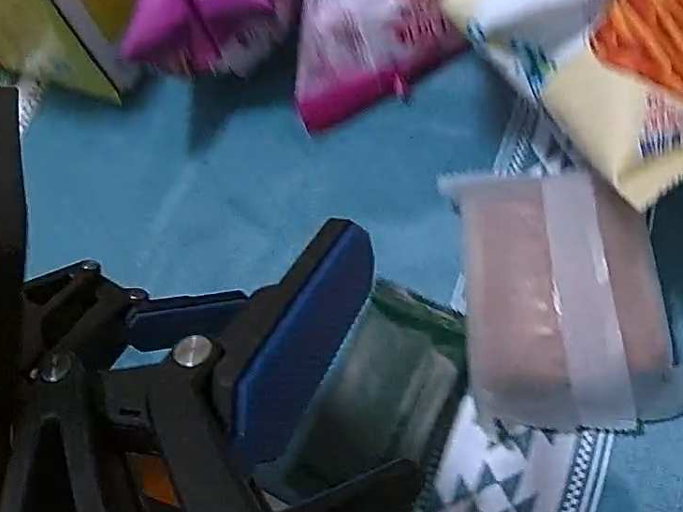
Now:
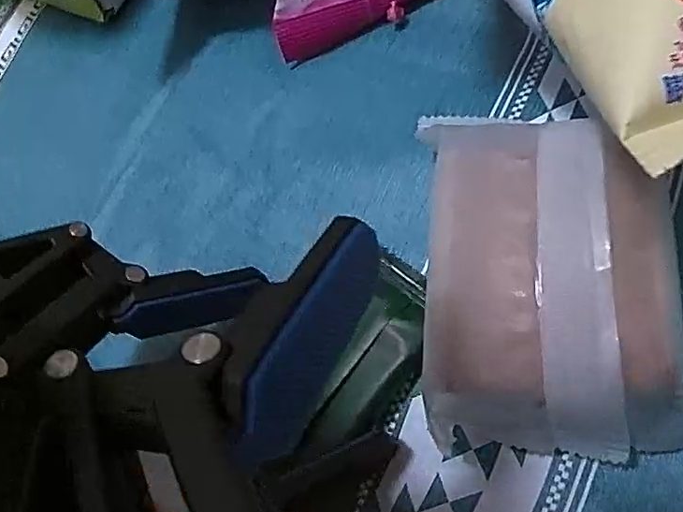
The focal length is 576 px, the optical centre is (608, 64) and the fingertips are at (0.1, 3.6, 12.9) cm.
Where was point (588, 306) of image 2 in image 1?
[596, 312]
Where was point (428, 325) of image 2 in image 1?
[469, 340]
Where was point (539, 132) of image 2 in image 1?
[542, 183]
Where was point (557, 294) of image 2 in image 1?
[571, 305]
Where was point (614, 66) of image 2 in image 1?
[602, 132]
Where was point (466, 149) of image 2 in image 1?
[485, 201]
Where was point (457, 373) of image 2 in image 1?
[497, 375]
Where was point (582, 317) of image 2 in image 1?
[591, 321]
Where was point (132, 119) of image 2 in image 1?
[165, 192]
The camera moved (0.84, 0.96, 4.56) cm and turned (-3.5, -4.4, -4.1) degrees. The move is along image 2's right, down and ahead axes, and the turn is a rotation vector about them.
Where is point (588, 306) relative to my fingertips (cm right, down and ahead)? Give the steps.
Same point in image 1: (596, 312)
Lens distortion: too large to triangulate
Depth: about 12.5 cm
Right of the camera: about -0.5 cm
Down from the camera: about 5.6 cm
From the fingertips = (right, down, depth) - fingertips = (-0.5, 5.6, 12.5) - (0.1, 3.6, 12.9) = (-0.6, 2.0, -0.4) cm
Between the fingers? maybe
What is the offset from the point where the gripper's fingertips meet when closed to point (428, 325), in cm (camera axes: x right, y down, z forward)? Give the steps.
Same point in image 1: (469, 340)
Lens distortion: large, but it mostly cancels out here
Corrected for the turn = (469, 340) rotated by (3.5, 4.4, 4.1) degrees = (501, 285)
Disparity in x = 501 - 428 = 73 px
Pixels from centre = 501 - 608 = -107 px
Depth = (focal length * move right - pixels from centre * move ahead) / disparity = (576 * 0.84 - (-107) * 4.56) / 73 = (483.84 - (-487.92)) / 73 = 971.76 / 73 = 13.3 cm
Right of the camera: about -4.7 cm
Down from the camera: about 6.8 cm
From the fingertips = (right, down, depth) - fingertips = (-4.7, 6.8, 13.3) - (0.1, 3.6, 12.9) = (-4.8, 3.2, 0.4) cm
Between the fingers? no
